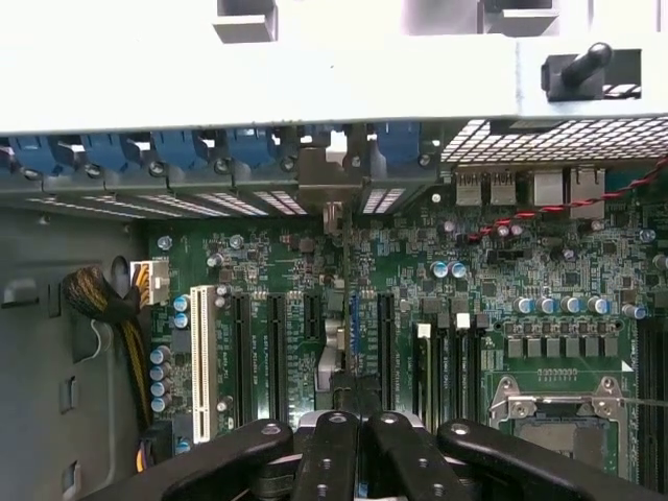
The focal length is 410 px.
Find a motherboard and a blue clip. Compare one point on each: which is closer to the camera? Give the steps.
Motherboard: pixel (511, 329), depth ≈ 22.8 cm
Blue clip: pixel (112, 151), depth ≈ 11.4 cm
Compare the depths: 11.4 < 22.8
Closer to the camera: blue clip
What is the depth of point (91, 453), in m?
0.194
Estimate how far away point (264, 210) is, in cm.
19.8
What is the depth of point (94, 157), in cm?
11.6
